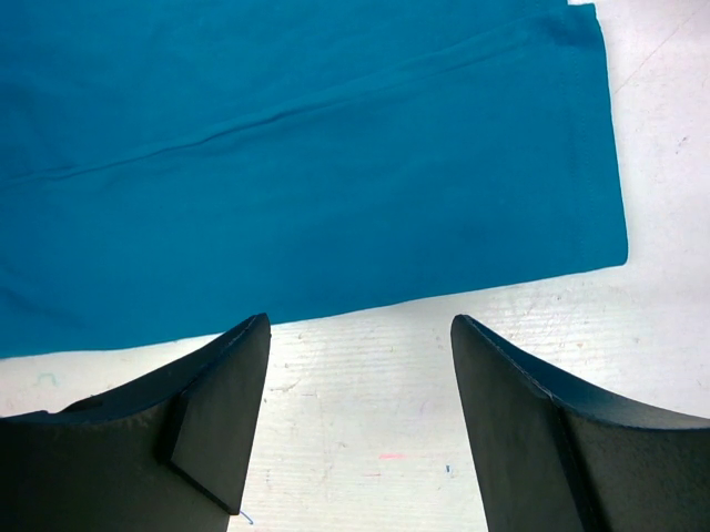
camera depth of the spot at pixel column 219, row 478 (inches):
3.9
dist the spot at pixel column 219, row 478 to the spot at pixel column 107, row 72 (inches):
9.7
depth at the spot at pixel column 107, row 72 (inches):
9.7
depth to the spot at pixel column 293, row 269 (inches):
9.6
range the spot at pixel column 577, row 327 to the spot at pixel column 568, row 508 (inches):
6.9
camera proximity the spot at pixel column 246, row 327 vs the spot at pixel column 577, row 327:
spot at pixel column 246, row 327
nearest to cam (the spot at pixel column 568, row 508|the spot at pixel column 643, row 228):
spot at pixel column 568, row 508
